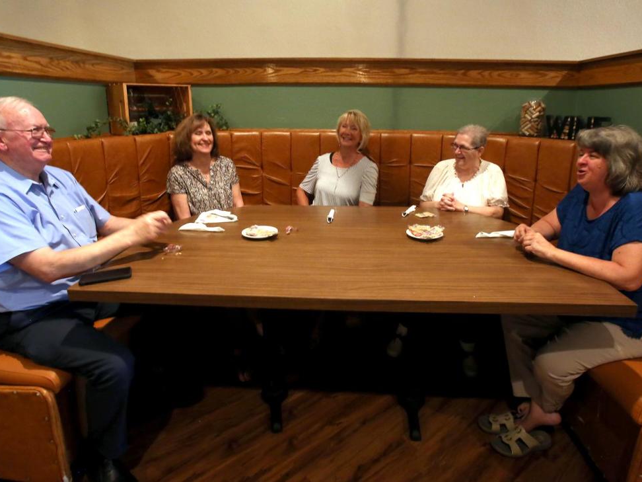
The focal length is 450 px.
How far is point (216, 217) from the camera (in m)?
2.03
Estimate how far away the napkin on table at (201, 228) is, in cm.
185.4
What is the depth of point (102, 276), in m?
1.34
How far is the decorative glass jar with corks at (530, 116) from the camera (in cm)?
309.2
